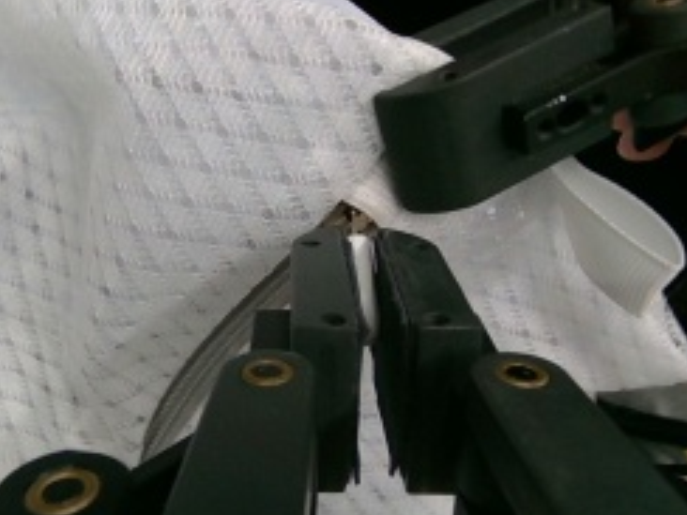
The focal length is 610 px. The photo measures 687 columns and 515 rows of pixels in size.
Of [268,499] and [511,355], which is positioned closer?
[268,499]

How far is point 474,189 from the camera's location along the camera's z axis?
0.12m

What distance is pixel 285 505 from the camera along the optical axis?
53 millimetres

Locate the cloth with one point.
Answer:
(7, 226)

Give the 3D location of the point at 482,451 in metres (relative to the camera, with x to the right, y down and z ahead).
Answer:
(0.015, 0.022, 0.067)

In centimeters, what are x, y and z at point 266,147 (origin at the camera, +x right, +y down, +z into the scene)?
(-1.6, -2.2, 12.5)

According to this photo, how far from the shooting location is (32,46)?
0.14 m

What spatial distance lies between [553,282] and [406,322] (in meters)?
0.09

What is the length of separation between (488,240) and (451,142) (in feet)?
0.13

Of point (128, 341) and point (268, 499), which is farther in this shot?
point (128, 341)

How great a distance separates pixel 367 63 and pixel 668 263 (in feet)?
0.28

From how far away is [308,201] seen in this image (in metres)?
0.12

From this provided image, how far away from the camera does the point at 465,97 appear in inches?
4.48

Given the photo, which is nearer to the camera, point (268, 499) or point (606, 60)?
point (268, 499)

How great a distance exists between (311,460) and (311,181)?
0.07 meters

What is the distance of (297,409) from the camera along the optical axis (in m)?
0.07

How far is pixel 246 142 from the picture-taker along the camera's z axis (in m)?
0.12

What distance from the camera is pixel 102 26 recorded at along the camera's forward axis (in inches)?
4.96
